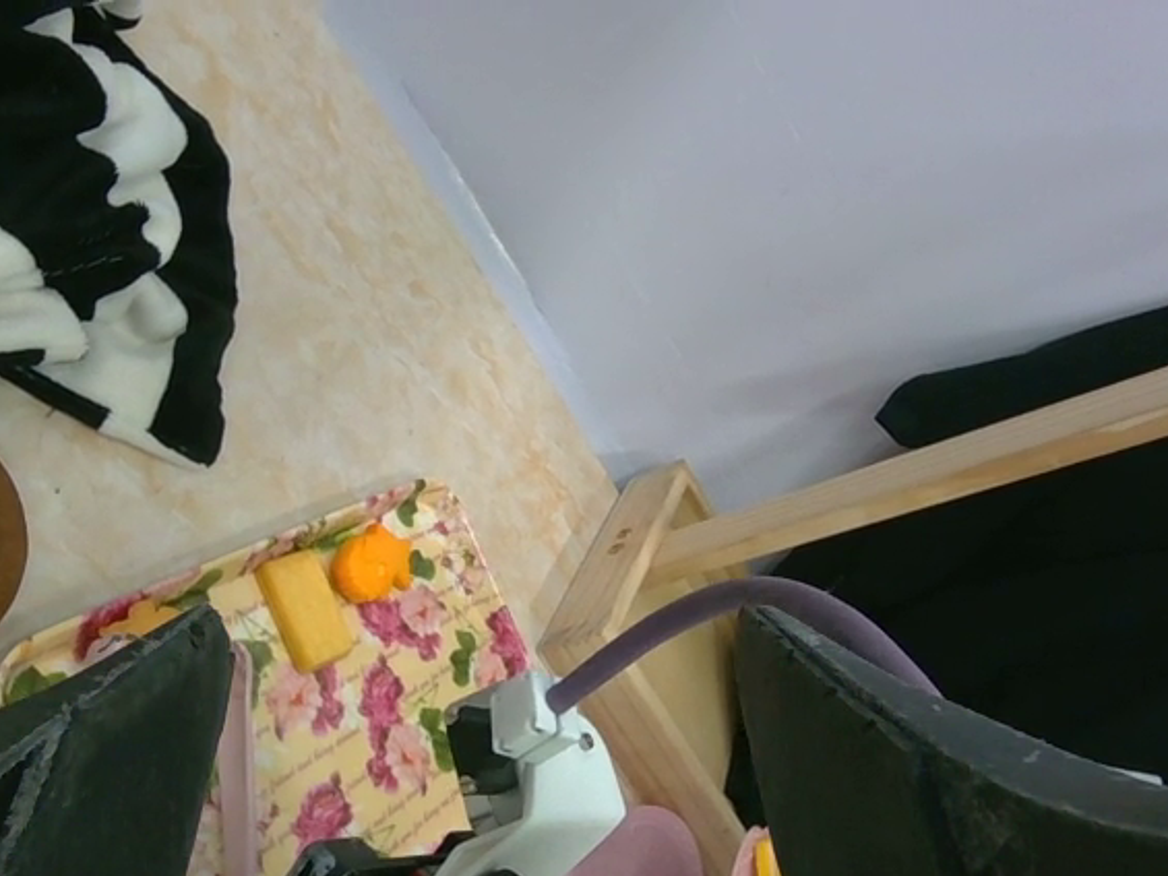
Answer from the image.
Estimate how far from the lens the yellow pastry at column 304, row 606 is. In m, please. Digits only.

0.431

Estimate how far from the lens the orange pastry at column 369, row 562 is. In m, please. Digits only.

0.463

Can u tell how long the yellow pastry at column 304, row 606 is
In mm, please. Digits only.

56

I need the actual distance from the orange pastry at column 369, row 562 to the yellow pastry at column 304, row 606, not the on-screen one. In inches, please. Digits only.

1.8

